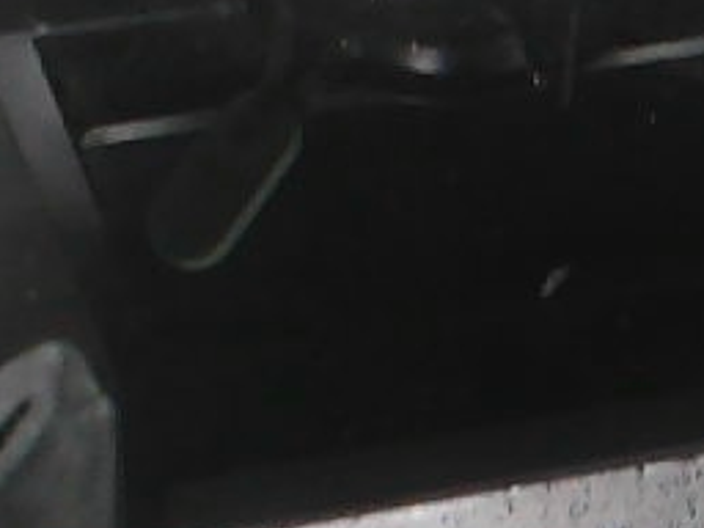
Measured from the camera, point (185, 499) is 30.0cm away.
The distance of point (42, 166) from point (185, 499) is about 9.9cm.
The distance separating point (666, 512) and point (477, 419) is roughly 4.6cm.
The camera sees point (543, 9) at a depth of 36.4cm.
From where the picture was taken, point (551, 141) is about 34.1cm away.
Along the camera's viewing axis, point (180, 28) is 37.0cm out.
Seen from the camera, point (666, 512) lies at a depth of 29.2cm.
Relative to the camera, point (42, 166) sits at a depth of 34.9cm.
